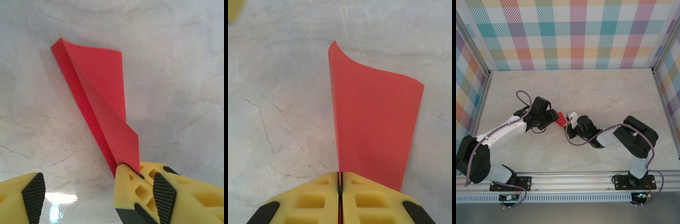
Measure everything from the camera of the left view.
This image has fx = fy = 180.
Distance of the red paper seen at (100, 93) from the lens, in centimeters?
19 cm
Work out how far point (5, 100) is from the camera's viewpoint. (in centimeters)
15 cm
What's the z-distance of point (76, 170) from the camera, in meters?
0.19 m
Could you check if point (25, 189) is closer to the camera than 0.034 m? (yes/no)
no
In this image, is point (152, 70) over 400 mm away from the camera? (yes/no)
no
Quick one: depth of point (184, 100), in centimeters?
27 cm
